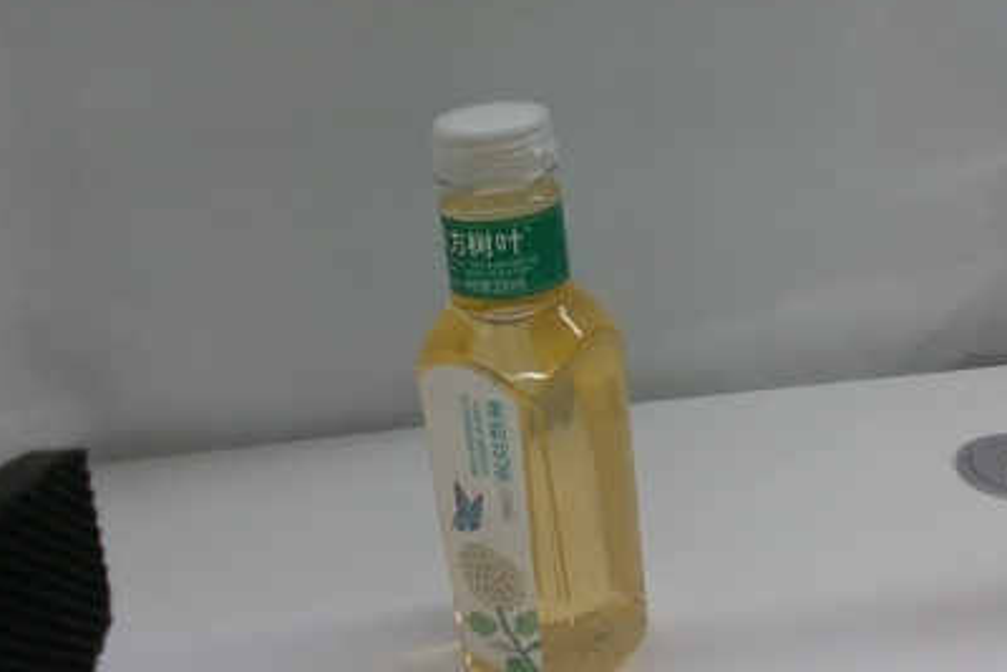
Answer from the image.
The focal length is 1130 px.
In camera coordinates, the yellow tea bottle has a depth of 14 inches.
